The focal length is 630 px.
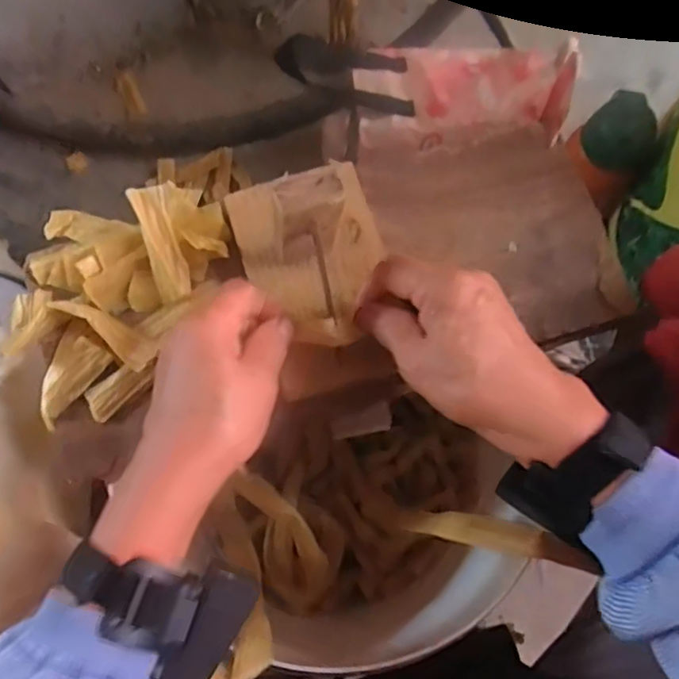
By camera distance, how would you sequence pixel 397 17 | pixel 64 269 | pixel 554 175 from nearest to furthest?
1. pixel 64 269
2. pixel 554 175
3. pixel 397 17

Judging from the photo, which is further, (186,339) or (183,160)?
(183,160)

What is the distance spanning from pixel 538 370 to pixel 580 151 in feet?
1.28

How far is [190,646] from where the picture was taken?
0.32 m

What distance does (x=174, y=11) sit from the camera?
2.553ft

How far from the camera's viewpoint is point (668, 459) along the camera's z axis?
11.68 inches

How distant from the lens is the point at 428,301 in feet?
1.08

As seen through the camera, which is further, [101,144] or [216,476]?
[101,144]

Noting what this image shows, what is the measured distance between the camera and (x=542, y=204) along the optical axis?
0.44 metres

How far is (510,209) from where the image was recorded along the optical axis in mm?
444

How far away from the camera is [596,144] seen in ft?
2.00

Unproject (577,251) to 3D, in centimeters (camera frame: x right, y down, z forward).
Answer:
(16.4, -6.1, 43.4)

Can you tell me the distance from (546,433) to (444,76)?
502 millimetres

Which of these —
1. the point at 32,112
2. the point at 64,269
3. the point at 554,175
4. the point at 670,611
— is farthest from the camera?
the point at 32,112

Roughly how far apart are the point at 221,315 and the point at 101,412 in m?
0.12

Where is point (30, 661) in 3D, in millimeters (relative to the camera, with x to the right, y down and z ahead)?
(-131, 137, 267)

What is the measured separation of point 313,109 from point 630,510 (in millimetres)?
630

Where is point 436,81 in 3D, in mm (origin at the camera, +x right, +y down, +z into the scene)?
(104, -277, 676)

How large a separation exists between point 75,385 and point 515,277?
29.5cm

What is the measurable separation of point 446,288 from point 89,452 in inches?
9.44

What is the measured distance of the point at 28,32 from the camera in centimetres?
71.5

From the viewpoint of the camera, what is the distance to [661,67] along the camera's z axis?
797mm

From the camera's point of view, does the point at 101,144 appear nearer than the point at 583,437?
No
